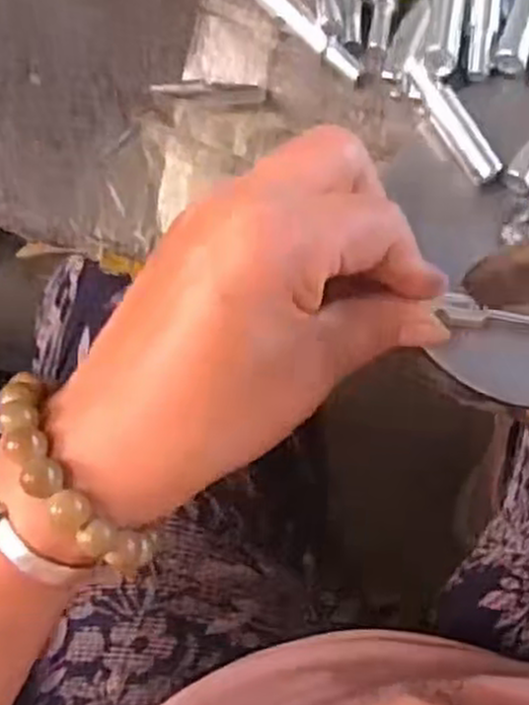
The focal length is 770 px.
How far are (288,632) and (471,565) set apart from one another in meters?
0.142

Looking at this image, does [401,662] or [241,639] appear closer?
[401,662]

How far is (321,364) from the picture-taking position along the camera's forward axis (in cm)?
25.3

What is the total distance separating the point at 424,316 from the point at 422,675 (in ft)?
0.668

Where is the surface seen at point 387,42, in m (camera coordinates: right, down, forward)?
(0.049, -0.115, 0.317)

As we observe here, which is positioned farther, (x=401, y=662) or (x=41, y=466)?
(x=401, y=662)

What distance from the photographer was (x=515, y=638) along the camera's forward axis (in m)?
0.452

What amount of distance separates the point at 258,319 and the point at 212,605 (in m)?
0.266

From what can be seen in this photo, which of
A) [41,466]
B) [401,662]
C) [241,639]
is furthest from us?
[241,639]

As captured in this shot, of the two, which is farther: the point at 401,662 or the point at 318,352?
the point at 401,662

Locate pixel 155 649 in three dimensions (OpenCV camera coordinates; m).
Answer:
(-0.064, 0.174, 0.442)

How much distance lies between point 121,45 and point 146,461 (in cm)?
16.8

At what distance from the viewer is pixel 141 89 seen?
0.319 m

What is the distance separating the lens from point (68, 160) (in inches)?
12.31

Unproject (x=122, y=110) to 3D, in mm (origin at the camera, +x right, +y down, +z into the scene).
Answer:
(-50, -87, 317)

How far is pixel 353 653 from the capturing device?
403mm

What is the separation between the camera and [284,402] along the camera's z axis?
24.9 cm

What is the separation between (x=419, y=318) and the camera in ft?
0.925

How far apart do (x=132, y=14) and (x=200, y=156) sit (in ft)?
0.192

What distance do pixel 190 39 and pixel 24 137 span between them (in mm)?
72

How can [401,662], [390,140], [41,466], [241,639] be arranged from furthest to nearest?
[241,639] → [401,662] → [390,140] → [41,466]

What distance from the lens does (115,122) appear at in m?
0.316

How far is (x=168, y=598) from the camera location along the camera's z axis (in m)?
0.445
